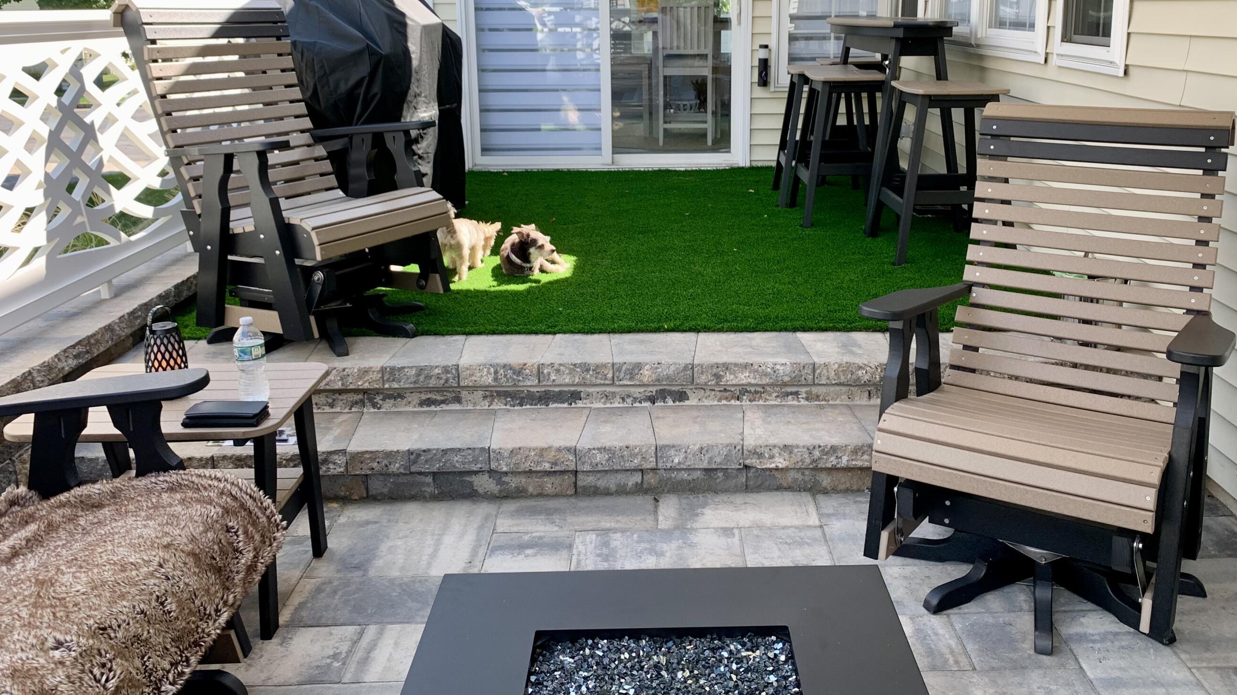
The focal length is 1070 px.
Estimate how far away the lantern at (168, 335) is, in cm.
249.1
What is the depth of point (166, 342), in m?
2.437
